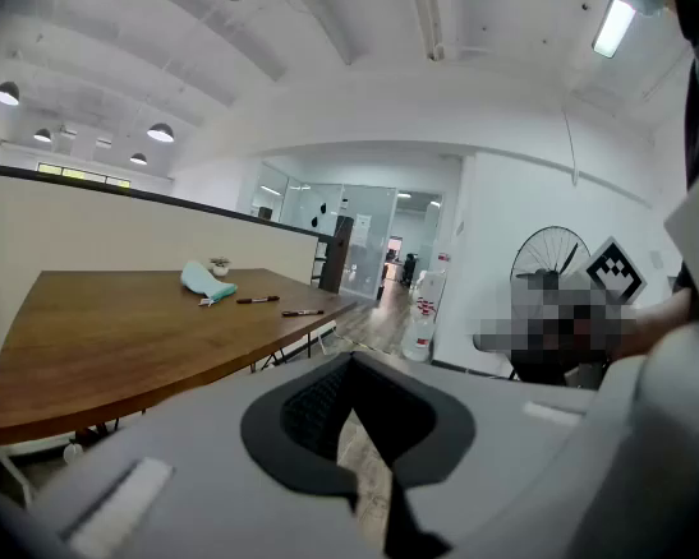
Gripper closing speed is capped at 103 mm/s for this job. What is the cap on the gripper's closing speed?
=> 103 mm/s
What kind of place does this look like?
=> an office with glass partitions
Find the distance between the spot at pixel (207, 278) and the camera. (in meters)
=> 0.53 m
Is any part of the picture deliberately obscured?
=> yes, a pixelated patch on the right
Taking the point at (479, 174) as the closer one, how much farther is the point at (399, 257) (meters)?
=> 2.82 m
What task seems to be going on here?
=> unclear; perhaps handling the pens or cloth-like item on the table
